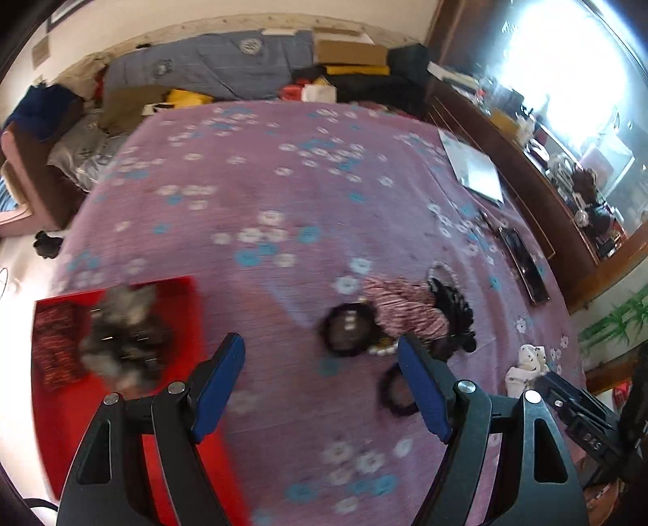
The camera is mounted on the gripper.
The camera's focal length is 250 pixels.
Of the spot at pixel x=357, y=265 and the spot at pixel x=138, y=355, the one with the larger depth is the spot at pixel x=357, y=265.
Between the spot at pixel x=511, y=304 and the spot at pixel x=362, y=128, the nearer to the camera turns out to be the spot at pixel x=511, y=304.
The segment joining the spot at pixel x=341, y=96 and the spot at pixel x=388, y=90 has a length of 26.5 cm.
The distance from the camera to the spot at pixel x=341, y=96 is 95.0 cm.
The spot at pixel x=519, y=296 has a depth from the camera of 31.2 cm.
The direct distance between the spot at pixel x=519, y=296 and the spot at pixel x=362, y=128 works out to 45.0 cm.
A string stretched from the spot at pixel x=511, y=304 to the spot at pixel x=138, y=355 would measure 46.6 cm.
